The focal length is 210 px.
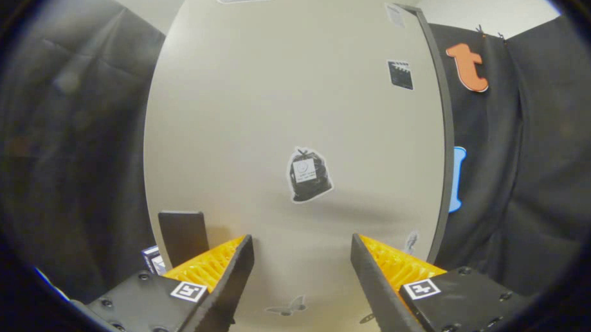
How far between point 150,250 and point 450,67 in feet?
4.480

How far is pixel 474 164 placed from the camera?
0.635 meters

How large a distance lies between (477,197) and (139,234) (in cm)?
143.0

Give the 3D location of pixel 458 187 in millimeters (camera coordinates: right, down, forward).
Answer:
(665, 112, 672)

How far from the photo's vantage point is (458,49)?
570mm

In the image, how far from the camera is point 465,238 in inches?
26.43

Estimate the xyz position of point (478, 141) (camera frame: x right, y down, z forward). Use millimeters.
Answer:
(743, -102, 616)

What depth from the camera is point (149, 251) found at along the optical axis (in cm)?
49.6

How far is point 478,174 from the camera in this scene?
0.631 m

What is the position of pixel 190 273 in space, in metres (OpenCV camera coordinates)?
(-0.058, 0.068, 0.091)

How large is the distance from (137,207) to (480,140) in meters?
1.444

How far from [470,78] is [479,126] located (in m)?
0.246

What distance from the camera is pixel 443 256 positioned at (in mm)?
716

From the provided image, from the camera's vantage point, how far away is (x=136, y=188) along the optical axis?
2.232ft

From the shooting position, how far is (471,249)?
2.165ft

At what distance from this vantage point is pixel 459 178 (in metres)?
0.668
